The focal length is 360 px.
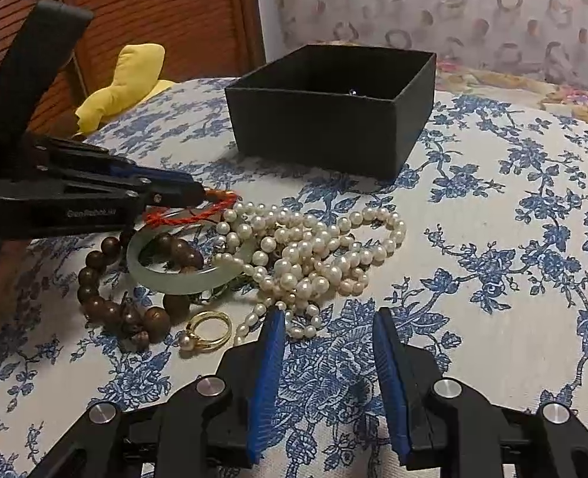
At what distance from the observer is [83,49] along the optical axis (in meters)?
0.719

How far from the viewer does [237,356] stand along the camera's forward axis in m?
0.094

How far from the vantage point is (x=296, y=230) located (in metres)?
0.186

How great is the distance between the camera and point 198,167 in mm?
281

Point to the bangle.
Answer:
(177, 267)

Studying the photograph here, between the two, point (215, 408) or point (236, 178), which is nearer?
point (215, 408)

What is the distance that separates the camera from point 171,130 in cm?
35.0

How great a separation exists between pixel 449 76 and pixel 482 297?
1224 millimetres

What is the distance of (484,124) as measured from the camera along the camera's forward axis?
27.5 cm

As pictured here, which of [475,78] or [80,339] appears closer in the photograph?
[80,339]

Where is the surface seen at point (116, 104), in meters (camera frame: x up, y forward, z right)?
(0.259, 0.618, -0.355)

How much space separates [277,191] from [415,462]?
195 mm

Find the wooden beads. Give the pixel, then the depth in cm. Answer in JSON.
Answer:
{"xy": [113, 296], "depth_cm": 19.0}

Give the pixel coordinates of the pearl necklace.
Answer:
(319, 250)

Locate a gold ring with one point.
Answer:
(207, 333)

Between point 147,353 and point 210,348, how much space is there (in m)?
0.033

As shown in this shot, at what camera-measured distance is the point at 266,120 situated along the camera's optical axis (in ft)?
0.807

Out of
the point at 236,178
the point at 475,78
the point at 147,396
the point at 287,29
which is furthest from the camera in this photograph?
the point at 287,29

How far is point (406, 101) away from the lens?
20.9 centimetres

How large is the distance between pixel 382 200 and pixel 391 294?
2.85 inches

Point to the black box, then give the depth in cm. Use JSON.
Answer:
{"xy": [330, 125], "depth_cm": 22.3}

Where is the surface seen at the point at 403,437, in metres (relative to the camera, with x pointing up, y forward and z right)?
(-0.044, 0.069, 0.023)

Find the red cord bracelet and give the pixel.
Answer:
[194, 215]
